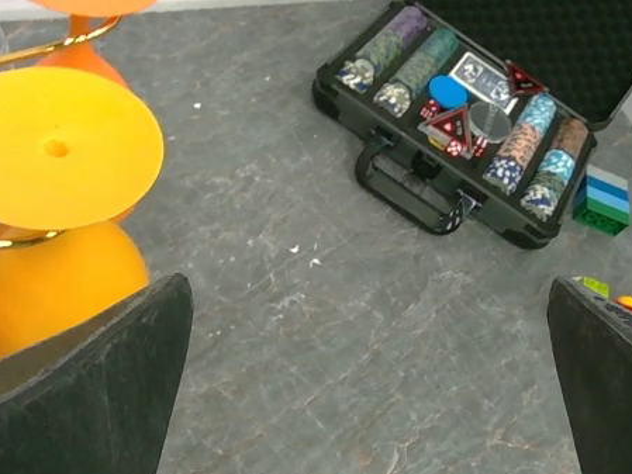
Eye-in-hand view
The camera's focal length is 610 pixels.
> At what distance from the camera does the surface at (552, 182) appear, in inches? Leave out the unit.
27
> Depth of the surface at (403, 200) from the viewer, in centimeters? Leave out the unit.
68
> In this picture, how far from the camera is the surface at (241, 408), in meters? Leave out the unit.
0.54
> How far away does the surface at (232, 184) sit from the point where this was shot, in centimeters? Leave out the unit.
65
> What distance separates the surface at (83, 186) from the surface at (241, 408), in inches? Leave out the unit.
14
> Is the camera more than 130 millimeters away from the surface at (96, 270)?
yes
